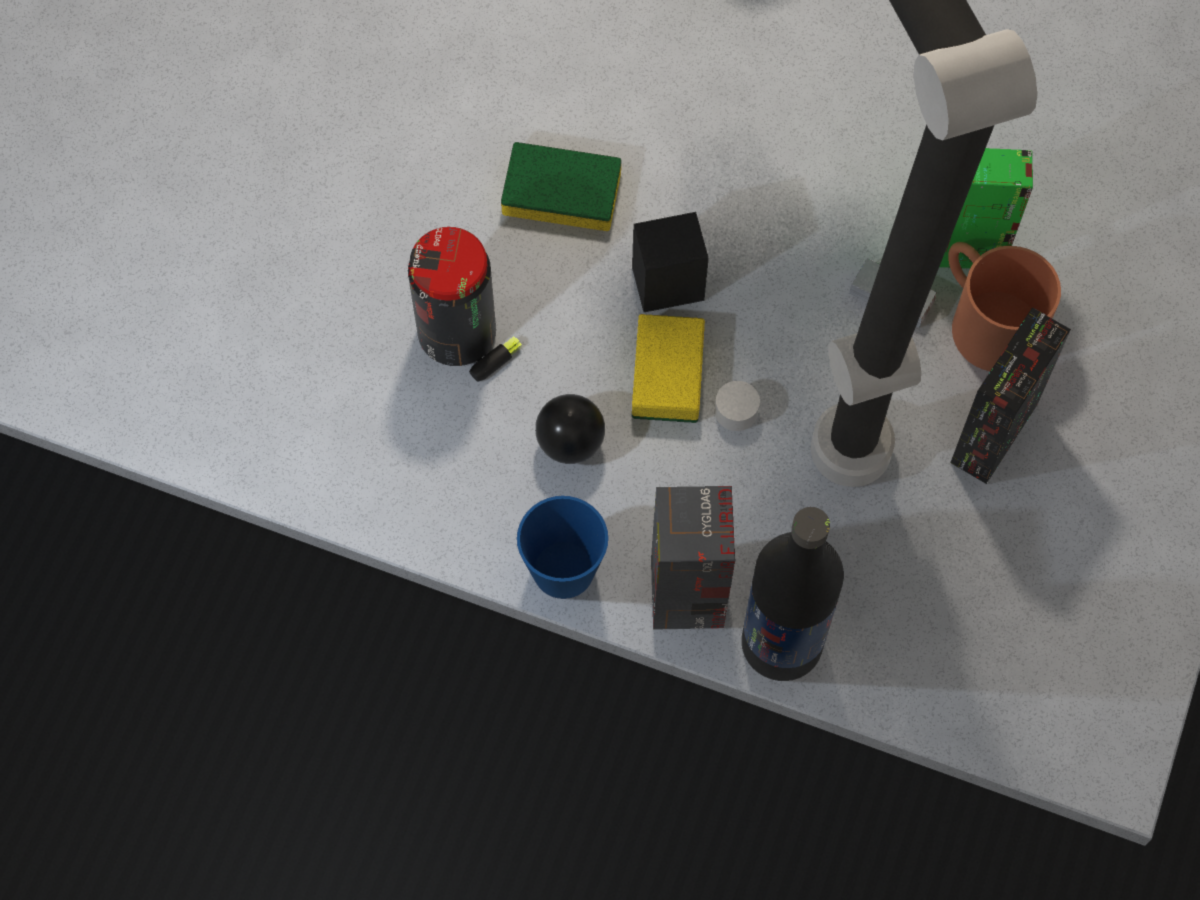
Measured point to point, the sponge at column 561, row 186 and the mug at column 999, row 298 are 0.4 m apart.
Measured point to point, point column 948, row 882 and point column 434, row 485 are 0.9 m apart.
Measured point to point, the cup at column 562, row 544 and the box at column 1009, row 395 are 0.4 m apart.
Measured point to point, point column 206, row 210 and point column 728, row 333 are 0.5 m apart.
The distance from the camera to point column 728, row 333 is 2.2 m.
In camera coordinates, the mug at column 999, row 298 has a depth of 2.2 m.
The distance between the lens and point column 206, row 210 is 2.3 m.
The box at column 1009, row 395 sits 2.0 m from the camera.
